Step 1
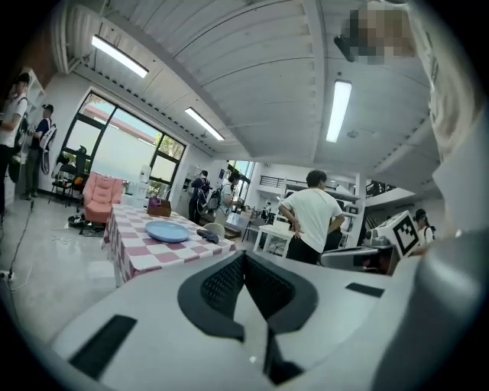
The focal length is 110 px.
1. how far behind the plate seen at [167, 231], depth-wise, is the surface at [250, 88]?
3.1 feet
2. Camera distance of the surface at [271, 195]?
18.8 feet
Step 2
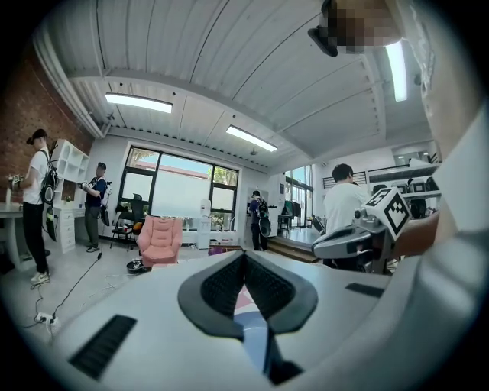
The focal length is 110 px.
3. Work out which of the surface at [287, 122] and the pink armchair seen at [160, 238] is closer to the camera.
the pink armchair seen at [160, 238]
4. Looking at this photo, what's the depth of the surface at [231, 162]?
12.5 feet
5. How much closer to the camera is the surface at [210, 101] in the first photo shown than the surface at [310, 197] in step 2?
10.5 feet
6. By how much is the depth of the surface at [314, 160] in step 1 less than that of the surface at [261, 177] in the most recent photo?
4.9 feet
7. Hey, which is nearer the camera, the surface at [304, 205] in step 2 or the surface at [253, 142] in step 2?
the surface at [253, 142] in step 2
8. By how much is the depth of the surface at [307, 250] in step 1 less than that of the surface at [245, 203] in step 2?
8.0 feet
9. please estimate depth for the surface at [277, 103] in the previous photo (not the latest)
5.6 feet
